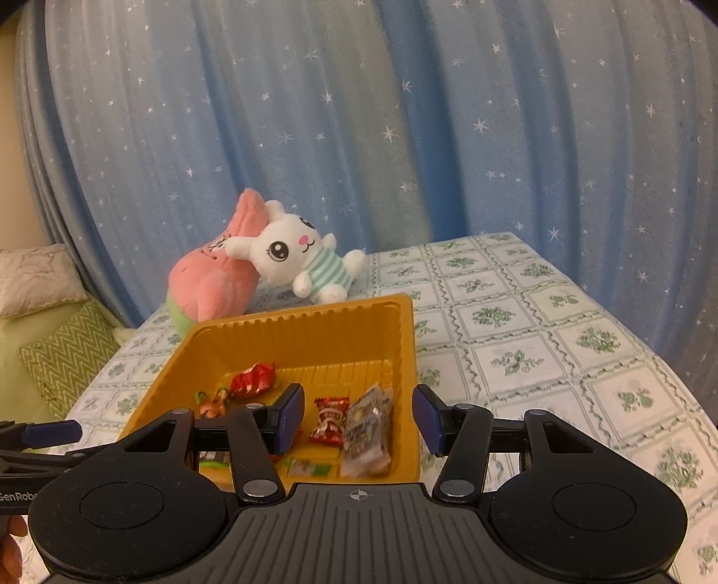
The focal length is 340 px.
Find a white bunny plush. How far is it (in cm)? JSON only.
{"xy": [290, 252], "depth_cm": 44.7}
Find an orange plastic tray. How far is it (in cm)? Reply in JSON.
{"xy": [335, 349], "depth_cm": 36.2}
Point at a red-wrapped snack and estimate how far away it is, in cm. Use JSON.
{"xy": [332, 408], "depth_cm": 29.6}
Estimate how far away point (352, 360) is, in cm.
36.4
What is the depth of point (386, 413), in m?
0.266
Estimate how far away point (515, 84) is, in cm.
46.6
